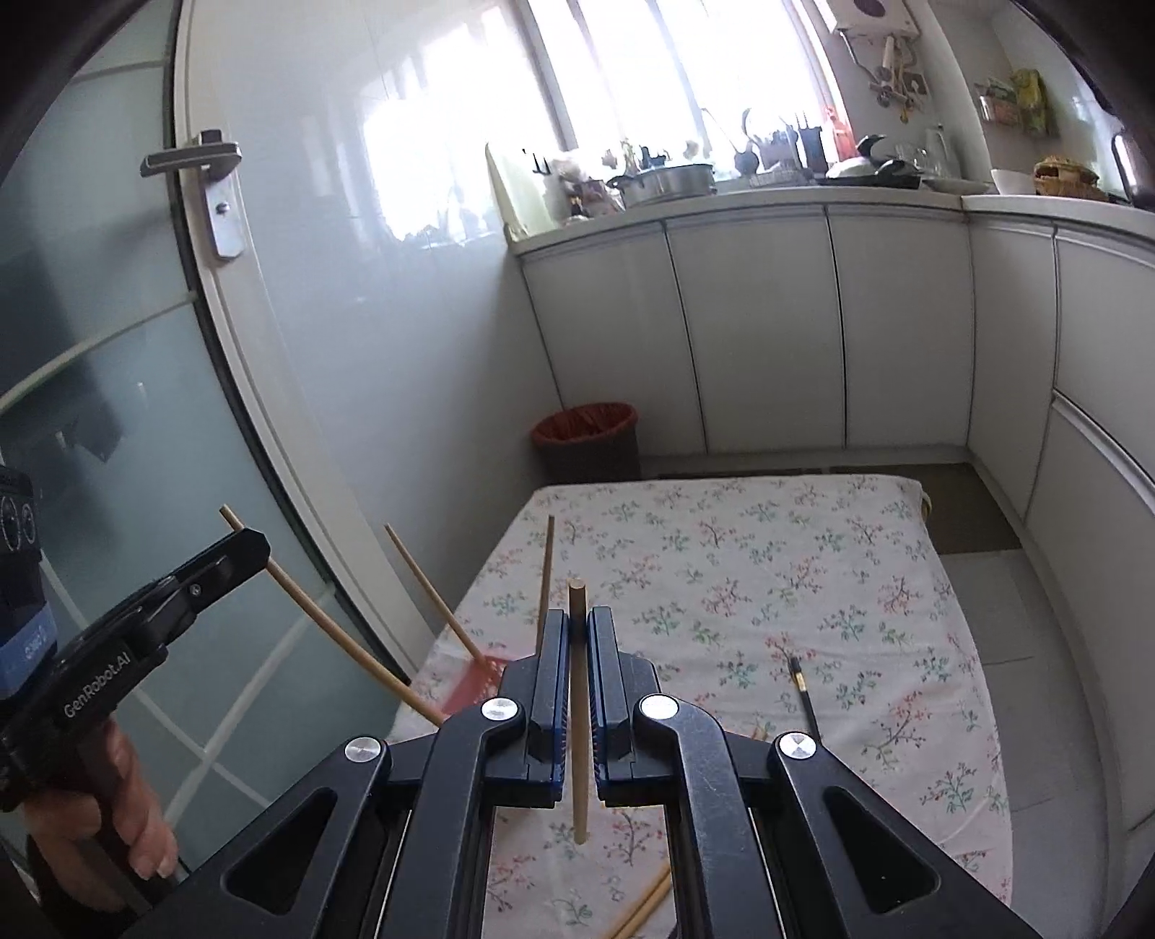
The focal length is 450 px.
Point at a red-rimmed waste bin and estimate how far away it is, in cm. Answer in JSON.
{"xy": [589, 441], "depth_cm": 98.2}
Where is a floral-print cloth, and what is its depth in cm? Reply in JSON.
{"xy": [831, 578], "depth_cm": 44.3}
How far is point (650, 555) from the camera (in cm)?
56.3
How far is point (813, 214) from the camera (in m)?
0.762
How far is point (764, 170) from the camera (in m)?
1.109
